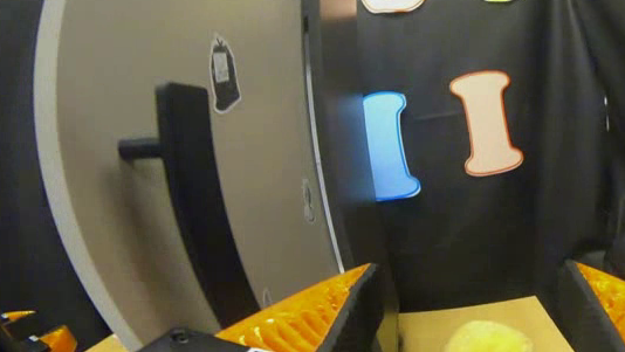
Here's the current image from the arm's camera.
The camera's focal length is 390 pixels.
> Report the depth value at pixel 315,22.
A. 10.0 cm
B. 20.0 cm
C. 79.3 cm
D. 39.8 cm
D
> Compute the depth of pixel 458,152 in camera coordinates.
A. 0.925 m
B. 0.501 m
A
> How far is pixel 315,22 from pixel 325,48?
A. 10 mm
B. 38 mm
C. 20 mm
B
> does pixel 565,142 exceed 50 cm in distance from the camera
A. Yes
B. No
A
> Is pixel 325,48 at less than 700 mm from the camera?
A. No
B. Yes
B
